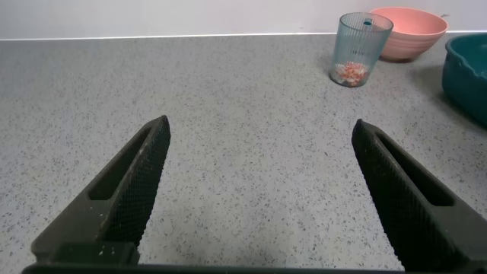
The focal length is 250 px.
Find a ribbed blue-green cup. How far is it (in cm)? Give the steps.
Location: (358, 64)
Opposite edges: (334, 45), (380, 54)
Span in the image = √((380 − 334)² + (54 − 45)²) = 47 px
Real span ≈ 7.6 cm
Depth = focal length × real span / span in the image = 250 × 7.6 / 47 = 40.4 cm
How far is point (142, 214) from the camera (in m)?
0.088
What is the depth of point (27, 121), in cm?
40.8
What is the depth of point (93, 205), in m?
0.072
